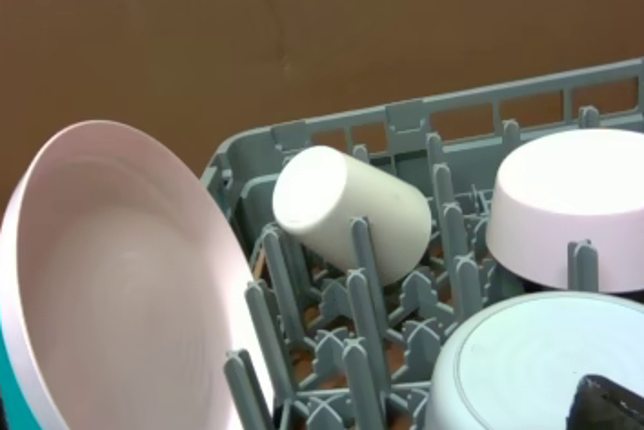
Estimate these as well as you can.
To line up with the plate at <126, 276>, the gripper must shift left.
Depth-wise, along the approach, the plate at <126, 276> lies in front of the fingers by 178 millimeters.
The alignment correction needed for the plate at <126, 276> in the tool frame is 80 millimeters left and 91 millimeters down.
